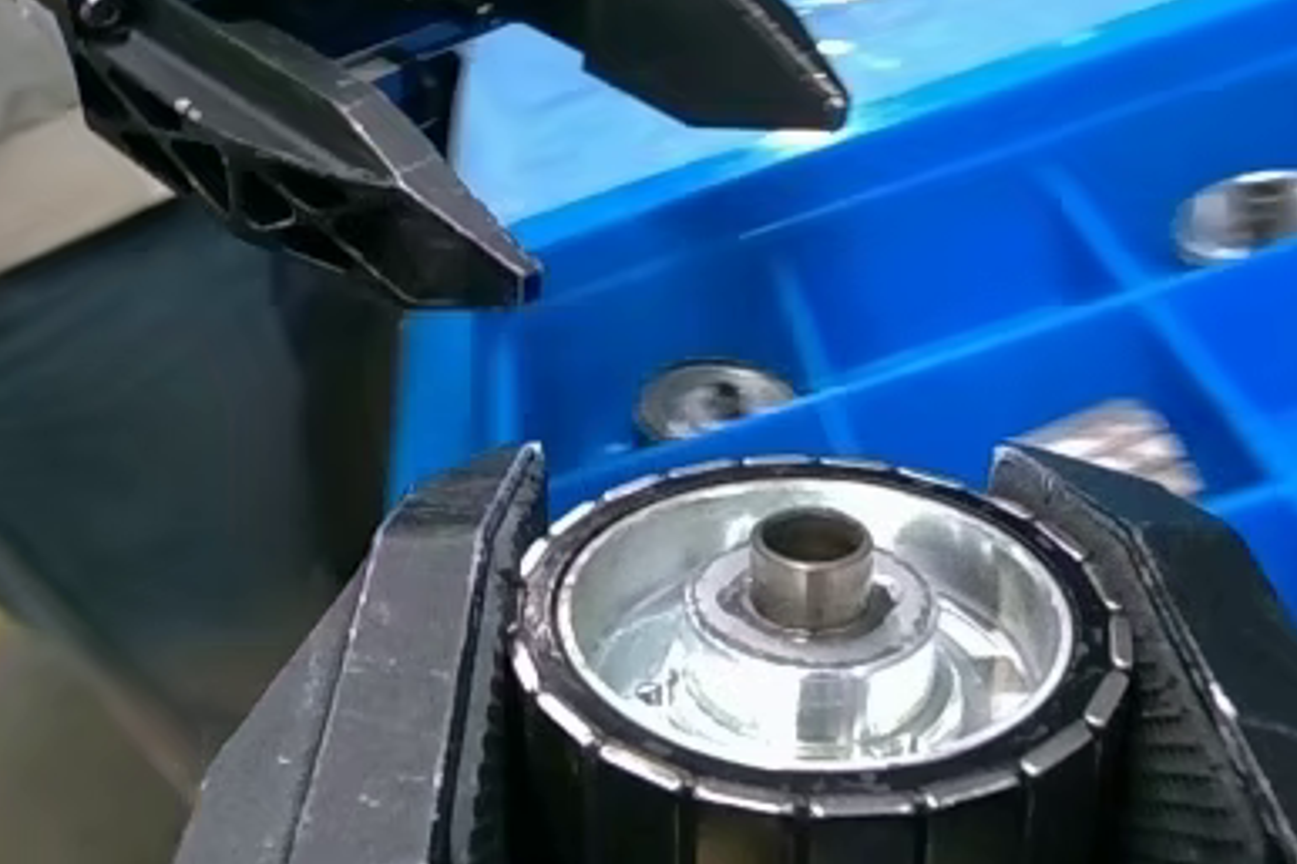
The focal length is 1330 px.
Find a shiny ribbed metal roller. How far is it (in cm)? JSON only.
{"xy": [821, 687], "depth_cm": 7.0}
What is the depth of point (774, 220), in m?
0.262
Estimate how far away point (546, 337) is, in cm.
26.6
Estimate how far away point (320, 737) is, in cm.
6.6
